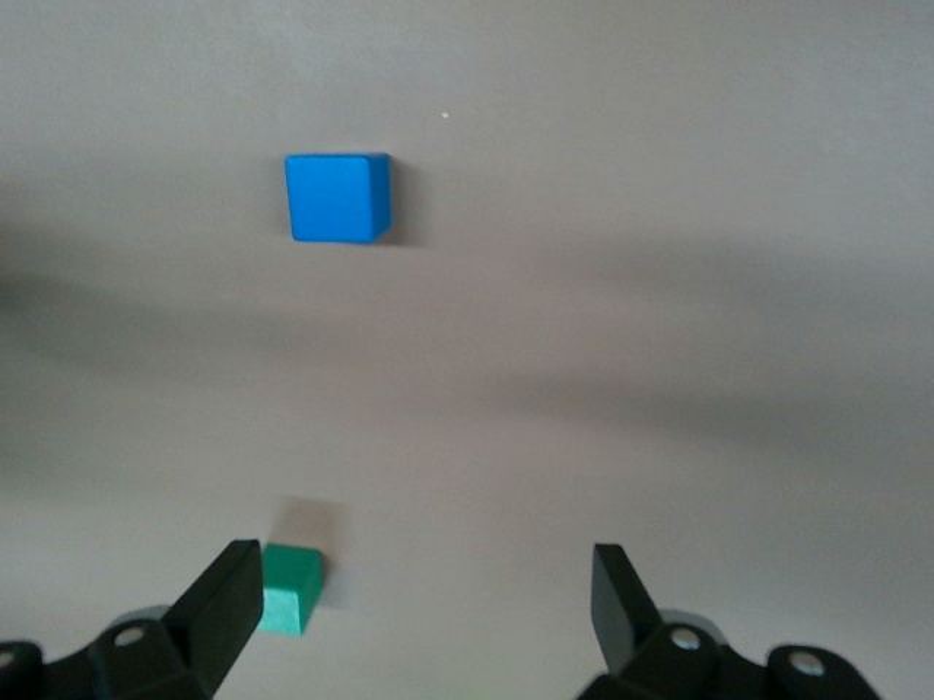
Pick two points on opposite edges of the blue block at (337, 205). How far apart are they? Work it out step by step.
True span ~ 4.7 cm
Edge pixels: (337, 155), (337, 241)
Apparent span = 241 - 155 = 86 px
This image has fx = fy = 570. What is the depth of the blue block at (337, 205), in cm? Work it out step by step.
Depth = focal length * true span / apparent span = 570 * 4.7 / 86 = 31.2 cm
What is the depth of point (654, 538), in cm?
44.6
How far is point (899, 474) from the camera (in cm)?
40.6
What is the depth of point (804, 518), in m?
0.43
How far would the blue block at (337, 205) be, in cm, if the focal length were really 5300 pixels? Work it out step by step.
Depth = focal length * true span / apparent span = 5300 * 4.7 / 86 = 289.7 cm
